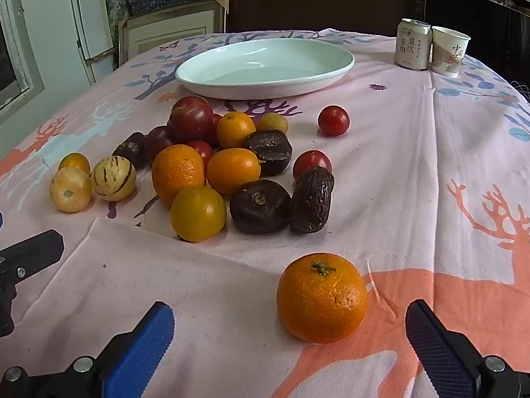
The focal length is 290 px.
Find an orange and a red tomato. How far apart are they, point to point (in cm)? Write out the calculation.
Orange: at (321, 295), depth ≈ 12.3 cm
Red tomato: at (332, 121), depth ≈ 26.0 cm
Gap across the image ≈ 12.9 cm
Depth gap = 26.0 - 12.3 = 13.7 cm
Straight-line distance = √(gap across the image² + depth gap²) = √(12.9² + 13.7²) = 18.8 cm
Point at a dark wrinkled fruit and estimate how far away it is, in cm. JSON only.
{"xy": [259, 208], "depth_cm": 18.6}
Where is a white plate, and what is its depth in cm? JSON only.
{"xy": [261, 68], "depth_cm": 41.3}
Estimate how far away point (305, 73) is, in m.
0.39
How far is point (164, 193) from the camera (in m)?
0.19
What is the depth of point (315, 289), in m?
0.12
